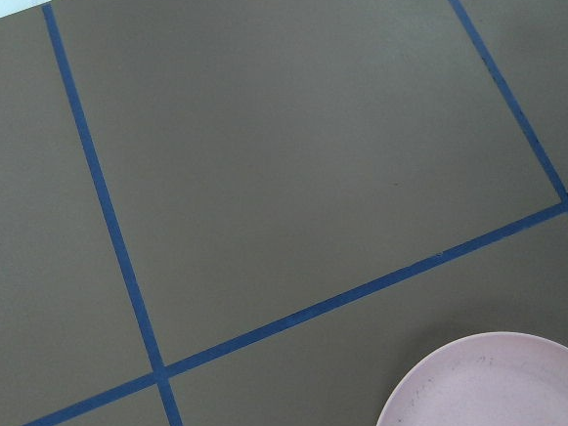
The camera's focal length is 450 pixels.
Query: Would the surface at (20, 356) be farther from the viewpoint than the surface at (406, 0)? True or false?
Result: false
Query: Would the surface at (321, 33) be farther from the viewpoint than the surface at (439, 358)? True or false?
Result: true
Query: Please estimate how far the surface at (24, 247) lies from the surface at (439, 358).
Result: 377 mm
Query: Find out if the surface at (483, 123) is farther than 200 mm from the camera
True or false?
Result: true
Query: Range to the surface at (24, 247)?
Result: 418 mm
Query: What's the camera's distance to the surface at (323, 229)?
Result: 419 mm
